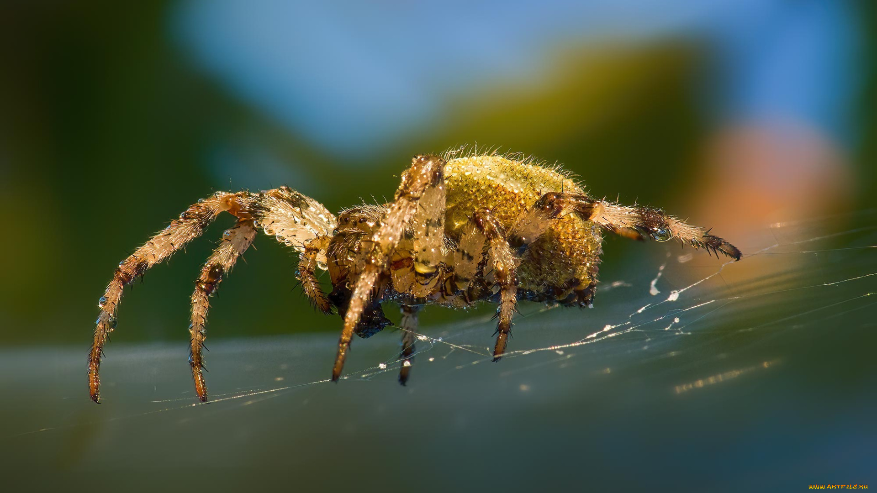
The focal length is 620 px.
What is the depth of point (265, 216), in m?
0.020
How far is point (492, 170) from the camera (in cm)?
2.1
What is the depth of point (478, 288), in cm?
2.0
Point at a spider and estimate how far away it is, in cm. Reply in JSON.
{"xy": [412, 249], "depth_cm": 1.9}
